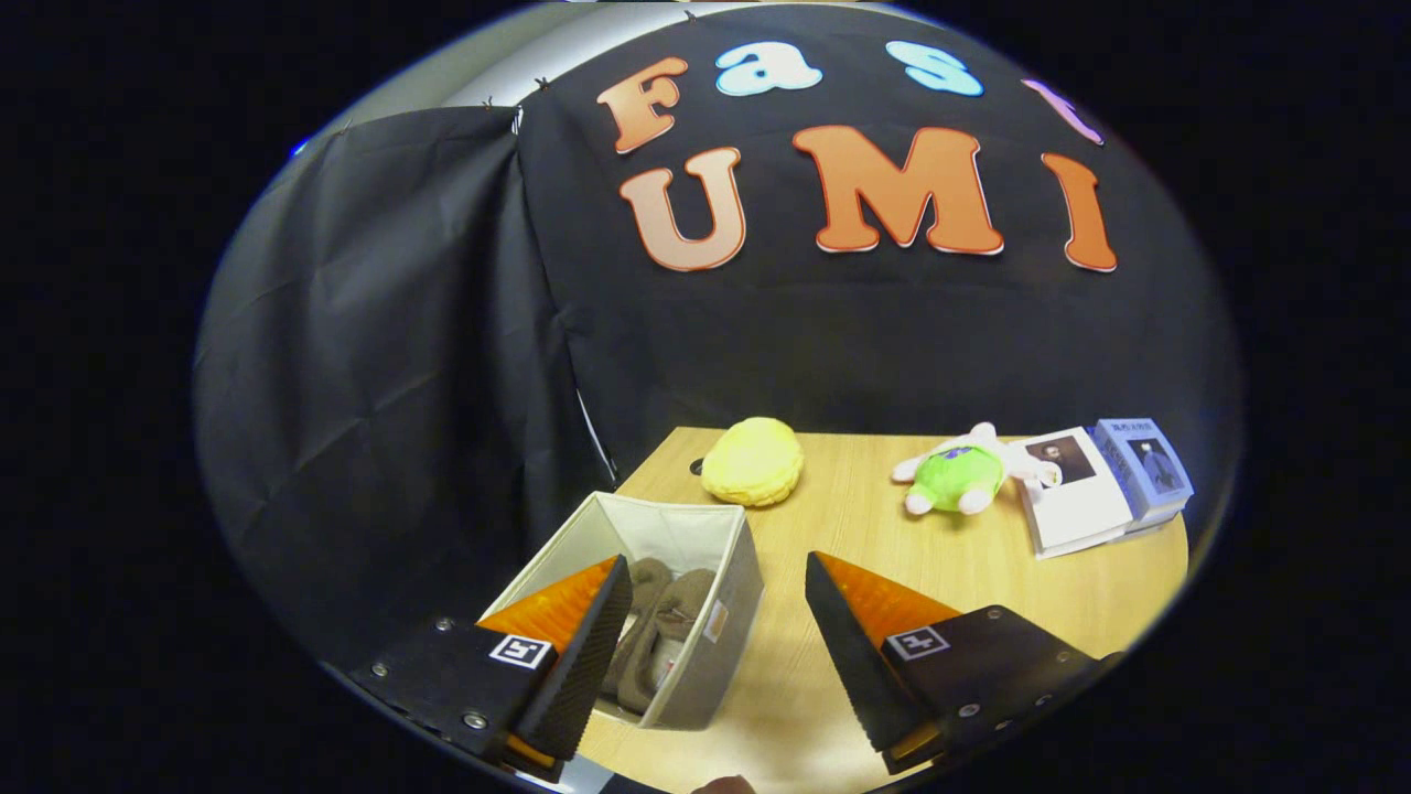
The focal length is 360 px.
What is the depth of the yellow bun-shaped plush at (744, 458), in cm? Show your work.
Real span ≈ 14.2 cm
Edge pixels: (710, 450), (800, 472)
Span in the image = √((800 − 710)² + (472 − 450)²) = 93 px
Distance from the camera = focal length × real span ÷ span in the image = 360 × 14.2 ÷ 93 = 55.0 cm
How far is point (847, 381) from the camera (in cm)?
71.8
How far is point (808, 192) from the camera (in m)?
0.553
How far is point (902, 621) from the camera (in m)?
0.081
